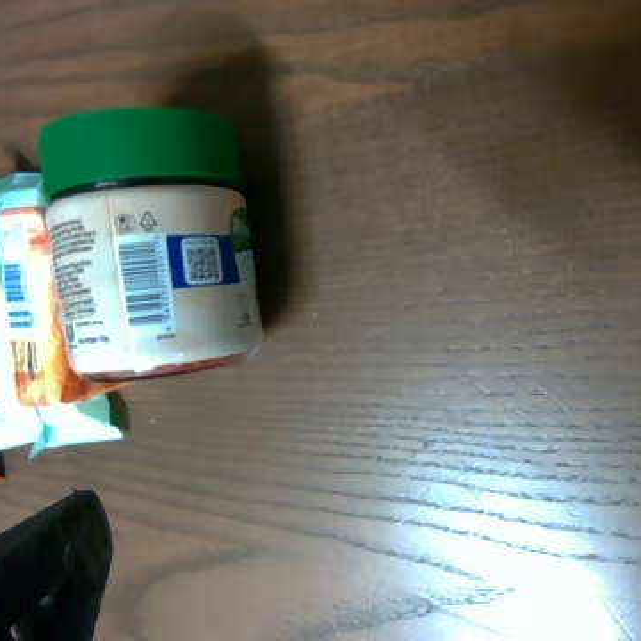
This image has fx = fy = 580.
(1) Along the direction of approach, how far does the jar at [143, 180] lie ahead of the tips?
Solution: Approx. 0.110 metres.
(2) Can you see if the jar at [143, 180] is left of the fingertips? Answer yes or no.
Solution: Yes.
